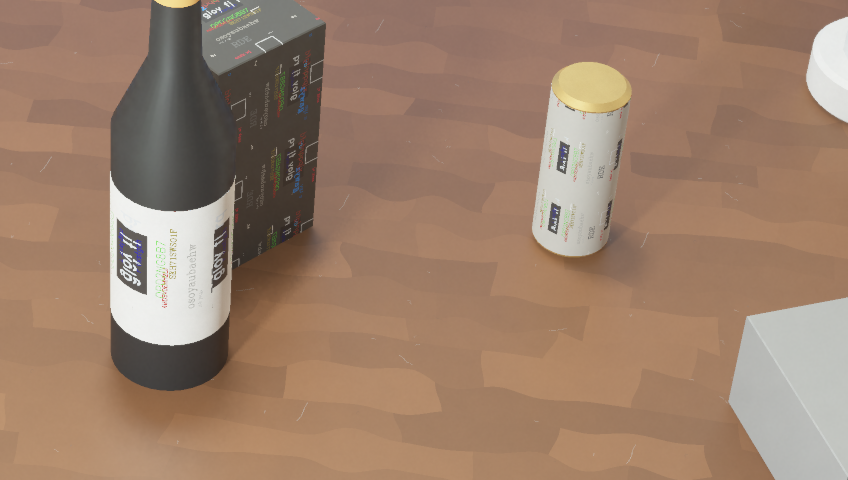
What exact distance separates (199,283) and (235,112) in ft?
0.400

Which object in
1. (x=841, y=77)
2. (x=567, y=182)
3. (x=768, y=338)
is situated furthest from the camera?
(x=841, y=77)

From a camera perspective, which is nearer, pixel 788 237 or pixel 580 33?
pixel 788 237

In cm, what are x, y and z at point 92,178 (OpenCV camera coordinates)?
(-23.0, -4.3, 183.0)

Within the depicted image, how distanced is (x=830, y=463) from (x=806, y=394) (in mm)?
51

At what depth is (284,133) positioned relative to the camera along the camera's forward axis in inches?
68.05

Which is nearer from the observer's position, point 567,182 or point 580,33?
point 567,182

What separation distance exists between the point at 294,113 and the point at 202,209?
0.160 m

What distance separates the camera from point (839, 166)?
6.250ft

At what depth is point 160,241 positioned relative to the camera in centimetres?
159.6

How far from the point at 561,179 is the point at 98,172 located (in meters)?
0.327

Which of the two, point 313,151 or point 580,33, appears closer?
point 313,151

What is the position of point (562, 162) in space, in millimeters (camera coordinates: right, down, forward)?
(92, -52, 1752)

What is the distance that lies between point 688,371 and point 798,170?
0.237 metres

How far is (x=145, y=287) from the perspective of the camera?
1623 millimetres

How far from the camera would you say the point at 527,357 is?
172.7 centimetres

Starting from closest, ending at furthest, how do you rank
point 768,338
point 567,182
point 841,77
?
1. point 768,338
2. point 567,182
3. point 841,77

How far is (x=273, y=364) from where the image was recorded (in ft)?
5.590

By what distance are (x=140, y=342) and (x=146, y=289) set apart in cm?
4.7

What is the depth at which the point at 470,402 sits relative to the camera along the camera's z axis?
1.691 m

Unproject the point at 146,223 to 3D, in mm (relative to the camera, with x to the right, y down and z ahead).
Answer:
(-167, -10, 1589)

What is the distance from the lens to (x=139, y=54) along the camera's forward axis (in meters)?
1.941

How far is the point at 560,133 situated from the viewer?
1.740m
